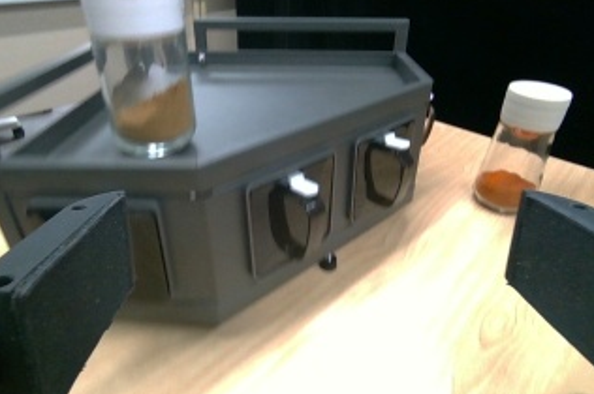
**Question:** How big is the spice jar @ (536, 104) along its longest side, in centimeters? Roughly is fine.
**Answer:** Somewhere around 13 cm.

